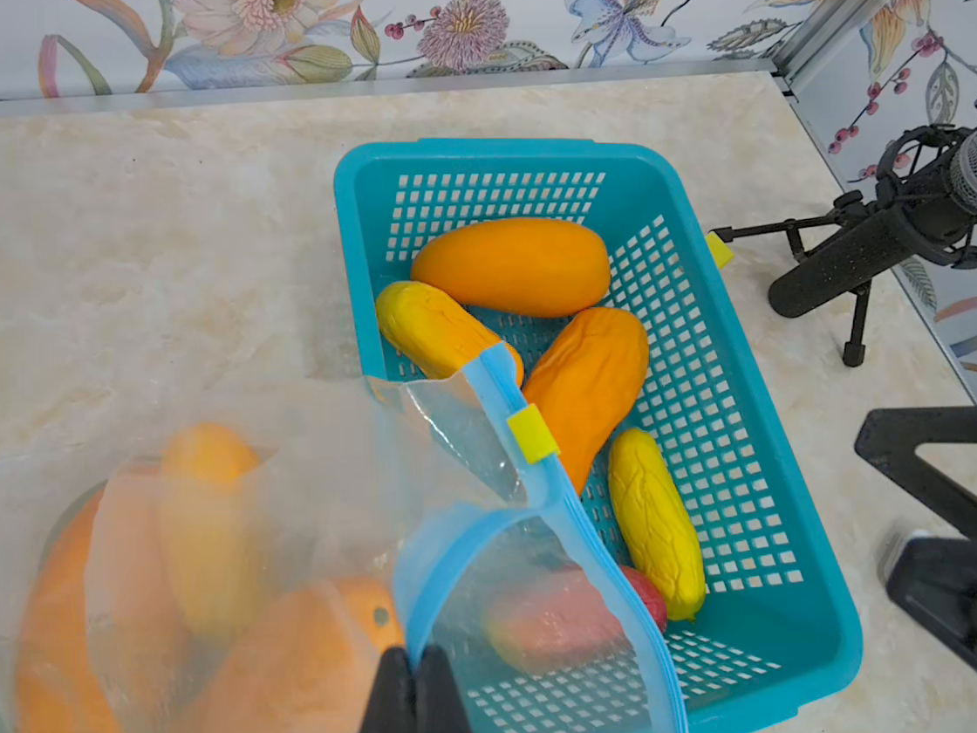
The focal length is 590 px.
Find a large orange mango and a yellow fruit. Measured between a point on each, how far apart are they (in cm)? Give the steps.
Large orange mango: at (531, 267), depth: about 41.2 cm
Yellow fruit: at (653, 518), depth: about 39.7 cm
Offset in the image plane: about 18.0 cm
Depth offset = 41.2 - 39.7 = 1.5 cm
Straight-line distance = sqrt(offset in the image plane^2 + depth offset^2) = sqrt(18.0^2 + 1.5^2) = 18.1 cm
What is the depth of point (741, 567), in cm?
38.0
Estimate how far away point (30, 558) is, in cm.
34.3
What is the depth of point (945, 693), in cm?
44.8
